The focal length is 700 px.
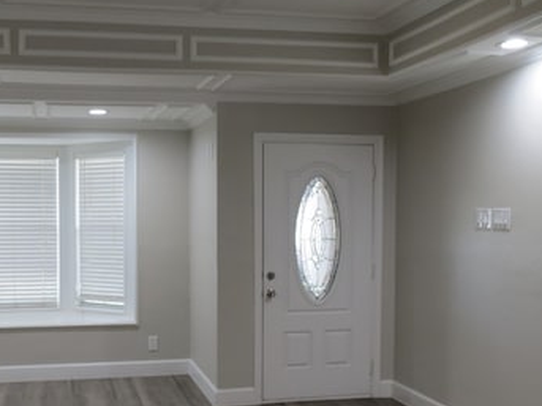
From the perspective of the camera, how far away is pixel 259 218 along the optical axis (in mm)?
5241

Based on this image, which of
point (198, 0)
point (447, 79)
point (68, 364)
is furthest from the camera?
point (68, 364)

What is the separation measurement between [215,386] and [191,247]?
1.43 metres

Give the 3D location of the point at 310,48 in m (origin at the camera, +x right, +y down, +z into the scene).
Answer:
(0.24, -0.97, 4.54)

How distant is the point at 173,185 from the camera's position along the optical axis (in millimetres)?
6213

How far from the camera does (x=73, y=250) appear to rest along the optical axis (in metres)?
6.41

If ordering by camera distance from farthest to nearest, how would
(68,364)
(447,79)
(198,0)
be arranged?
1. (68,364)
2. (447,79)
3. (198,0)

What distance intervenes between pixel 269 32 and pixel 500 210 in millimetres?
1766

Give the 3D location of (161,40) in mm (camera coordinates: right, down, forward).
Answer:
(-663, -978, 4287)

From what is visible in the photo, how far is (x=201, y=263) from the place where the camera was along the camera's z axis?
570 cm

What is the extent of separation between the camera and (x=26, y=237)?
628cm

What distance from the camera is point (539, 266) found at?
157 inches

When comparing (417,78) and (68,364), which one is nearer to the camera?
(417,78)

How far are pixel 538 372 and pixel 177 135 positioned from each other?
359cm

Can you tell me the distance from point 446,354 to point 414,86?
1.87 meters

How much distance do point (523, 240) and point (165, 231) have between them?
3.14 m

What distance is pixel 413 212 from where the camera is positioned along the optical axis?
531 centimetres

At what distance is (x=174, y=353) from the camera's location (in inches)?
243

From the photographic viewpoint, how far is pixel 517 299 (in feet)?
13.6

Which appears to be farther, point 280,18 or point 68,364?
point 68,364

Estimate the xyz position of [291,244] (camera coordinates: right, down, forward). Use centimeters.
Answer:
(15, 31, 531)

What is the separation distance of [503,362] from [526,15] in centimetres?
201

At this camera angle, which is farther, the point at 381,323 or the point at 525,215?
the point at 381,323
